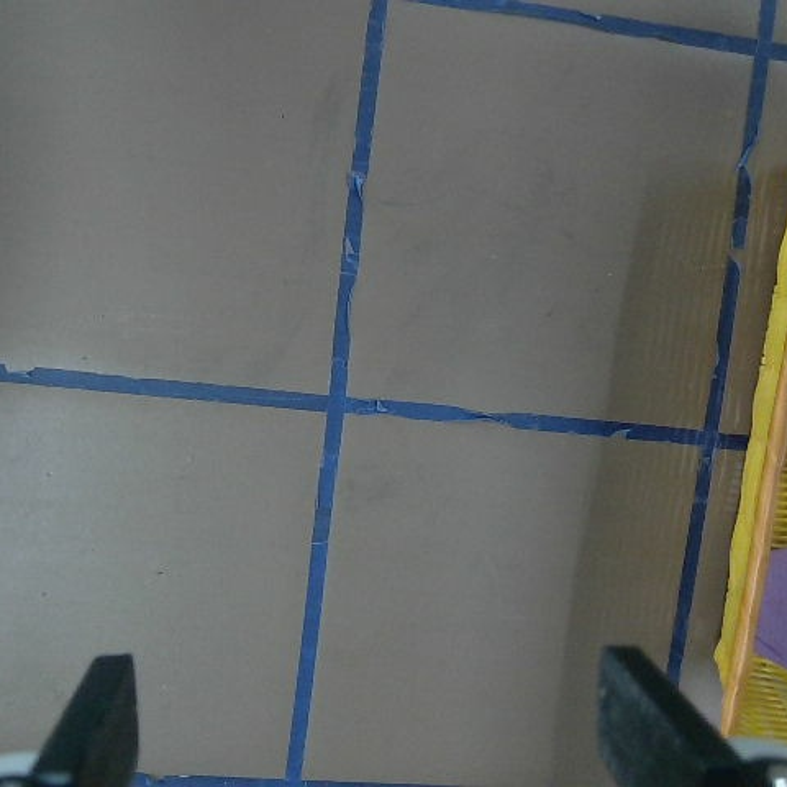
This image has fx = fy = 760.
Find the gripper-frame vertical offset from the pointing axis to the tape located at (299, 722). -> 17.0 centimeters down.
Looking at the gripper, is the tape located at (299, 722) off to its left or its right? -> Left.
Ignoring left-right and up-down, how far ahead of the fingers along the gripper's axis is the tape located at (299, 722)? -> 28.9 centimeters.
